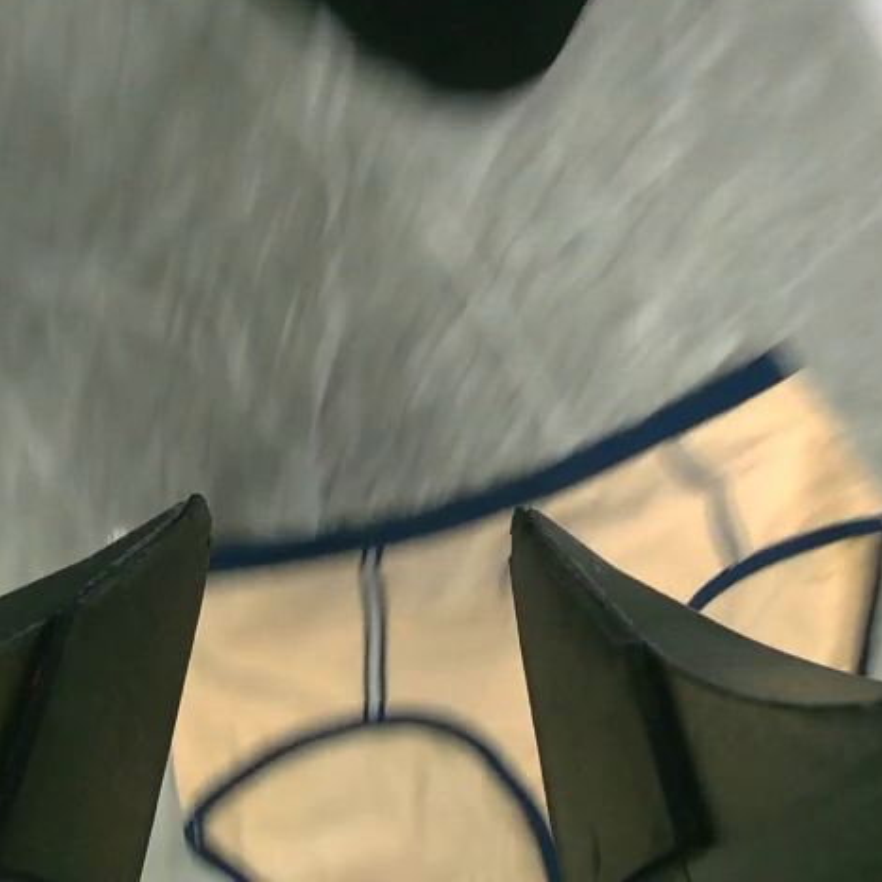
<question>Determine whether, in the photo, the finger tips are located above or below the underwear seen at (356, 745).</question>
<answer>The finger tips appear above the underwear seen at (356, 745) in the photo.</answer>
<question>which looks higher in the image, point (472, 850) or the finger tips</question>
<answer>The finger tips are higher in the image.</answer>
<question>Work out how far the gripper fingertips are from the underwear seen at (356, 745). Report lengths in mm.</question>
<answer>I'd put it at 167 mm.</answer>
